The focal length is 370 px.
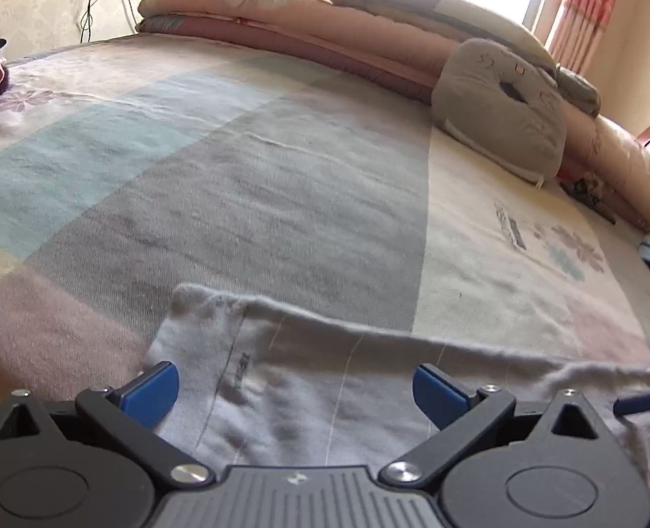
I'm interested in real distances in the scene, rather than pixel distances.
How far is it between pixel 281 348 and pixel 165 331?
57mm

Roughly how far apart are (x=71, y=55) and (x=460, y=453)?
90.1 cm

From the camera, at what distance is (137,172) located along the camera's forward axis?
0.269 meters

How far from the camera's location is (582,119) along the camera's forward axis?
0.707 metres

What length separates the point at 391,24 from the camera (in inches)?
30.02

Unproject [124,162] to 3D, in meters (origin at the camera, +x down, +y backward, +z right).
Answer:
(-0.091, -0.275, -0.173)

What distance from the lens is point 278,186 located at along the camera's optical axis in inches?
11.91

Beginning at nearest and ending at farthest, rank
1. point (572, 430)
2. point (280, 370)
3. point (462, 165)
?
point (572, 430)
point (280, 370)
point (462, 165)

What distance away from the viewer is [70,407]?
0.077 m

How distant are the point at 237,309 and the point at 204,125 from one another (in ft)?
0.909

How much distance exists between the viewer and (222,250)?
0.227 meters

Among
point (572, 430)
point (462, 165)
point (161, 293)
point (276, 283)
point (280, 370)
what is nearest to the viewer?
point (572, 430)

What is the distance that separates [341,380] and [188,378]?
74 mm

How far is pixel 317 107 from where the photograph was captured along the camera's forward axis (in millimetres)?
520

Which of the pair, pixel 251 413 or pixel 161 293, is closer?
pixel 251 413

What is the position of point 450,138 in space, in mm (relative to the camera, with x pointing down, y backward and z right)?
(-232, -619, 234)

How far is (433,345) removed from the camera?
0.655 ft

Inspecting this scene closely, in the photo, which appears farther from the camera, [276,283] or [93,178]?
[93,178]

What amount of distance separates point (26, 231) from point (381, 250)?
25.9cm

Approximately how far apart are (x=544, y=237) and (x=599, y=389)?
0.830 ft

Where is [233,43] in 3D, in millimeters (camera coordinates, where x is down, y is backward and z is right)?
(-621, -864, -242)

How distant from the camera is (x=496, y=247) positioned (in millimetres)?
342

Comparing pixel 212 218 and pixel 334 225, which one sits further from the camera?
pixel 334 225
